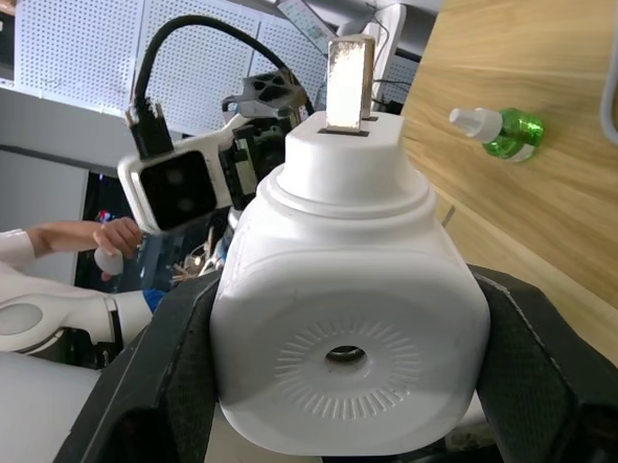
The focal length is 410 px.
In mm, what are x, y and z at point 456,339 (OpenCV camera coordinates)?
(28, 21, 79)

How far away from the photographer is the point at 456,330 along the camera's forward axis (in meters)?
0.078

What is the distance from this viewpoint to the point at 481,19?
481 millimetres

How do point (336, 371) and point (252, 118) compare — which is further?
point (252, 118)

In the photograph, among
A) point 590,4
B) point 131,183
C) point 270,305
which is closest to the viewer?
point 270,305

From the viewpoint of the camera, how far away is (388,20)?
83.3 cm

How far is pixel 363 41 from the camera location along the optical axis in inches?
3.08

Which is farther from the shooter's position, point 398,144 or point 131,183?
point 131,183

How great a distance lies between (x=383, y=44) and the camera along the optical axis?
843 mm

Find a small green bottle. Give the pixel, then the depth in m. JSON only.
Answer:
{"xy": [501, 129], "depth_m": 0.351}

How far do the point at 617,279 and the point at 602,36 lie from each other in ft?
0.625

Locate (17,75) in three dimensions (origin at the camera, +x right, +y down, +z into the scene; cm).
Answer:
(-88.4, -47.2, 123.0)

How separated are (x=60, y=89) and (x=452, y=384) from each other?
4.934 ft

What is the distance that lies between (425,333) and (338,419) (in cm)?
2.9

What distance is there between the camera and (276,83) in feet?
0.828

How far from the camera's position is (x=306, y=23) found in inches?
40.43

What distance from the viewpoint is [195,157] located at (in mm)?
242

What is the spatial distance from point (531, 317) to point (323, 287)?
36 mm
